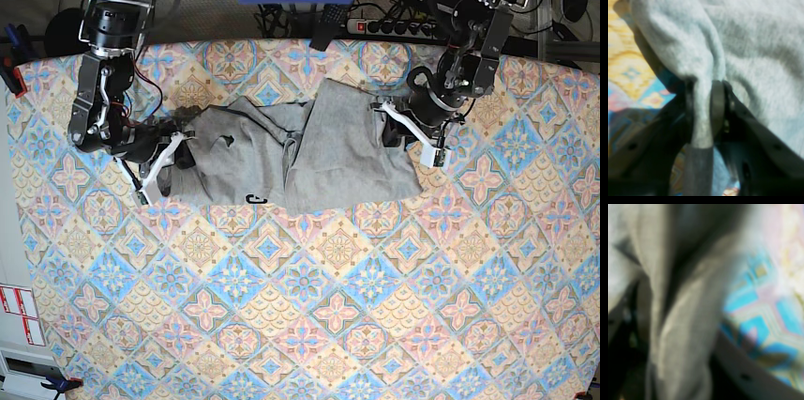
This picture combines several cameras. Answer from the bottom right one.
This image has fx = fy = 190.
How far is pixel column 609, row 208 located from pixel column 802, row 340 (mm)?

about 140 millimeters

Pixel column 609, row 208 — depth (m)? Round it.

about 0.11 meters

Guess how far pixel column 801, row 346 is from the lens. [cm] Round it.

about 13 centimeters

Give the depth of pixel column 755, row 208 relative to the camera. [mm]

about 112 millimeters

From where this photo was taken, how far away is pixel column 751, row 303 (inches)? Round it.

about 5 inches

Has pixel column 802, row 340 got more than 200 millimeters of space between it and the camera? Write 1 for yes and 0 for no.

0

